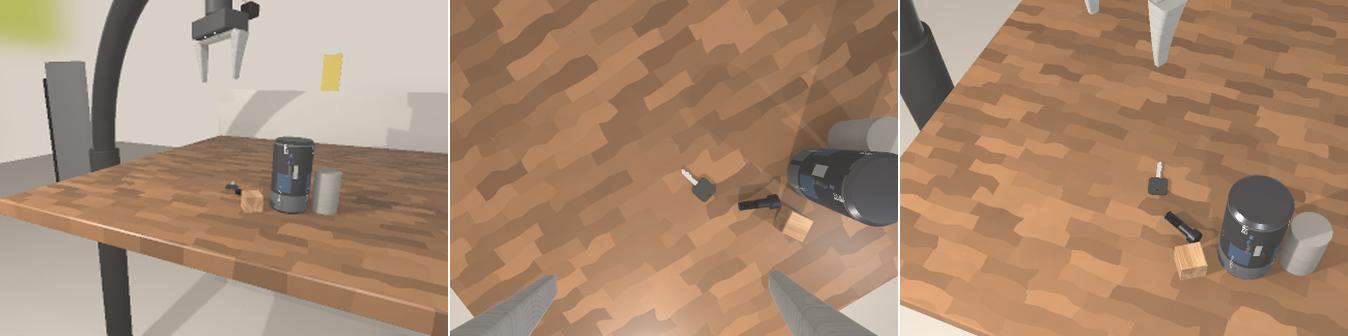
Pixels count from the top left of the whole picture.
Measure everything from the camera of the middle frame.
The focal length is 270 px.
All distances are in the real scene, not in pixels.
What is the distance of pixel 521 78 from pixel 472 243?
22.3cm

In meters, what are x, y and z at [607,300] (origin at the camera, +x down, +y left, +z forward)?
(0.179, 0.089, 0.367)

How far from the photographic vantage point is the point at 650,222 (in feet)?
1.171

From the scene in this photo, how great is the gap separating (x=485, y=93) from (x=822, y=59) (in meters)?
0.420

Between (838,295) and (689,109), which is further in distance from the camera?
(838,295)

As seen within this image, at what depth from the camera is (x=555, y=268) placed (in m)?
0.361

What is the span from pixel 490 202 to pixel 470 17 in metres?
0.225

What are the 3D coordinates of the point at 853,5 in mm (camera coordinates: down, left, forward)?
(-199, -220, 333)

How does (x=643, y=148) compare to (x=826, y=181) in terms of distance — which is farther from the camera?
(x=643, y=148)

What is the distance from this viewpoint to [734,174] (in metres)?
0.353

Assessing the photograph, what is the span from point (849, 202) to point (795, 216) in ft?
0.323

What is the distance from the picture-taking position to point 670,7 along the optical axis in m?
0.329

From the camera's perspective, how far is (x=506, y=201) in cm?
35.0

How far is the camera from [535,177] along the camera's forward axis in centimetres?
34.7

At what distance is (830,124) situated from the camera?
1.143 feet

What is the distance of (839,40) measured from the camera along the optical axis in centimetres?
33.7

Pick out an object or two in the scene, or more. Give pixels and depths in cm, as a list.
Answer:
- bolt [760, 203]: 34.2 cm
- key [700, 187]: 35.0 cm
- cylinder [865, 135]: 28.2 cm
- block [793, 223]: 33.0 cm
- can [848, 183]: 23.4 cm
